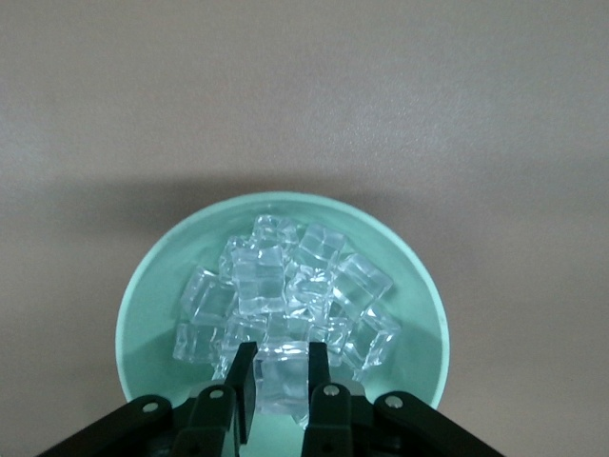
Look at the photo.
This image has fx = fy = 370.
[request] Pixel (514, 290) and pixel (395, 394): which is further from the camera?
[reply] Pixel (514, 290).
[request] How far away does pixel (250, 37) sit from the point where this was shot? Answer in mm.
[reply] Approximately 178 mm.
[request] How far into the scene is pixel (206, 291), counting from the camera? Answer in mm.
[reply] Approximately 172 mm.
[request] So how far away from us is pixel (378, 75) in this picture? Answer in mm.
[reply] Approximately 180 mm.
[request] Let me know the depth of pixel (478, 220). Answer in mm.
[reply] Approximately 192 mm.
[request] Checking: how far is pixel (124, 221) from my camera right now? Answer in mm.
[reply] Approximately 194 mm.
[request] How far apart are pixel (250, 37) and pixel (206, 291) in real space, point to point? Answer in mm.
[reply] Approximately 124 mm.
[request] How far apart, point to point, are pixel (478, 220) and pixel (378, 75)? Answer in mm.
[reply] Approximately 90 mm.
